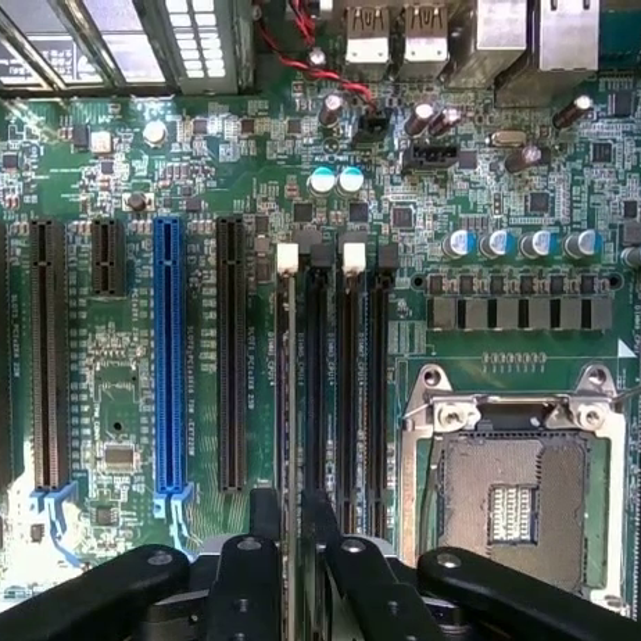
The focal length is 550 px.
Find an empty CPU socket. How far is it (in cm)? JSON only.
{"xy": [519, 486], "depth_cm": 18.4}
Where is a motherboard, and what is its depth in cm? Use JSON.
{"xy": [125, 404], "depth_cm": 18.7}
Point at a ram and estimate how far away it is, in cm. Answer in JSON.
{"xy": [289, 418], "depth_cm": 18.1}
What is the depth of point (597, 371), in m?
0.183
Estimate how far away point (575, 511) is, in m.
0.184
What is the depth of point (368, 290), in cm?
18.0
